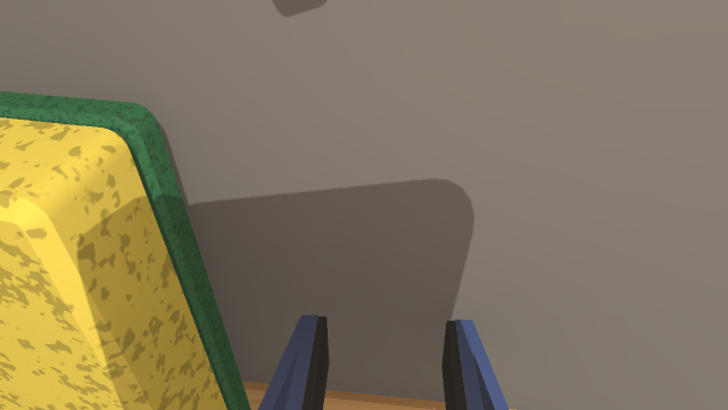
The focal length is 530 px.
Question: What's the range from the camera to the spot at [267, 362]?
(A) 7.3 centimeters
(B) 11.2 centimeters
(C) 17.0 centimeters
Answer: B

Question: What's the distance from my viewpoint to the spot at [430, 330]?
(A) 9.2 centimeters
(B) 15.1 centimeters
Answer: A

Question: What is the Euclidean distance between the sponge @ [101, 267] and the spot at [265, 264]?
(A) 6.2 centimeters
(B) 3.0 centimeters
Answer: B

